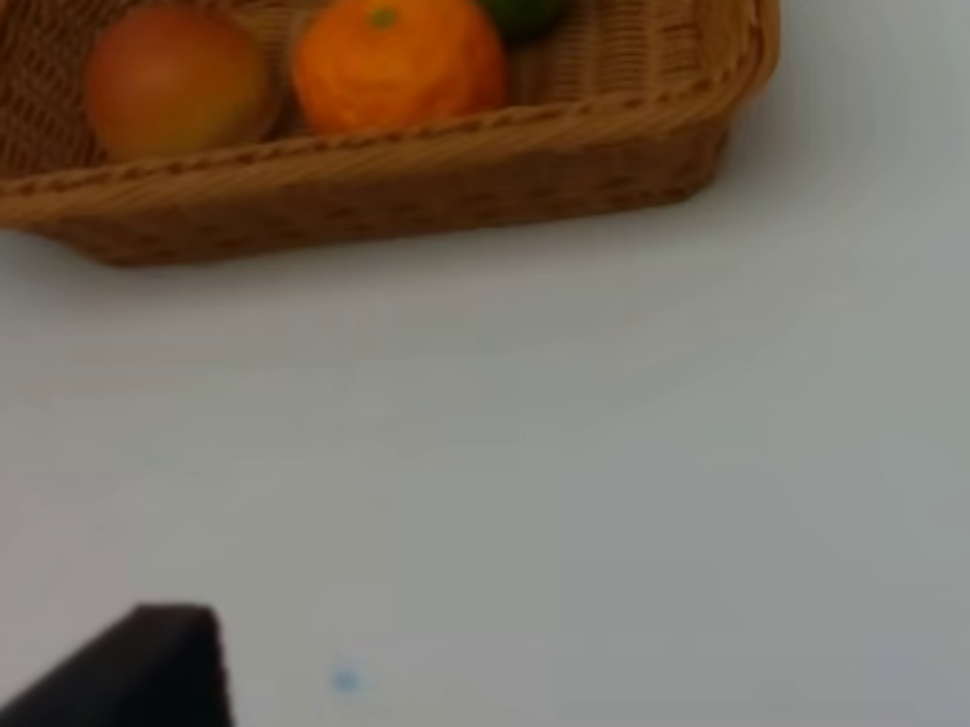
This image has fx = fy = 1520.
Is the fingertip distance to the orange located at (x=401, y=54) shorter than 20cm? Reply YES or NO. NO.
